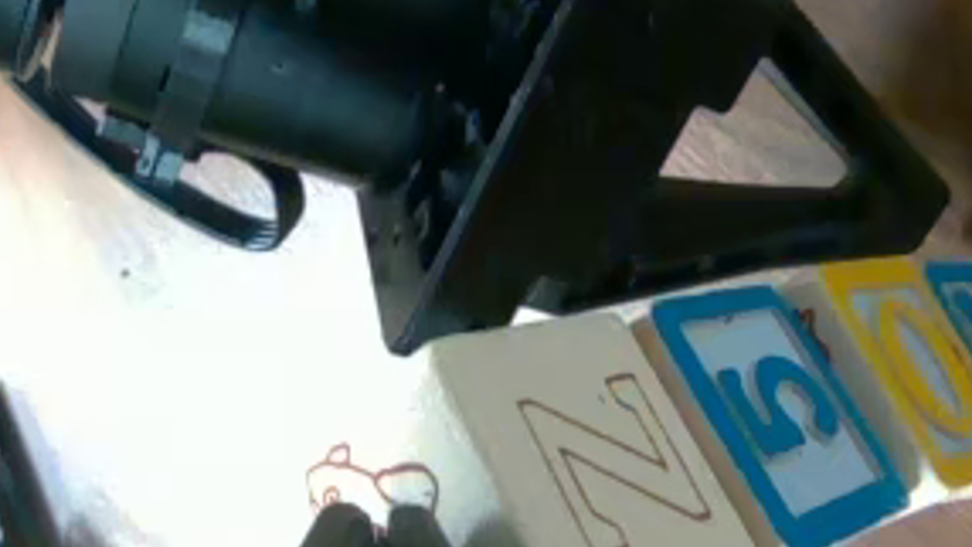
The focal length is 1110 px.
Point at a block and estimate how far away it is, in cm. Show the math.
Pixel: (766, 419)
Endpoints: (707, 292), (843, 539)
Size in pixels = sqrt((843 - 707)**2 + (539 - 292)**2) = 282 px
True size ~ 3.0 cm
Depth = focal length * true size / size in pixels = 1110 * 3.0 / 282 = 11.8 cm
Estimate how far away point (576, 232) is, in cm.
14.4
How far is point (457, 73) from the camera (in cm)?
15.6
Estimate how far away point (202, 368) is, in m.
0.397
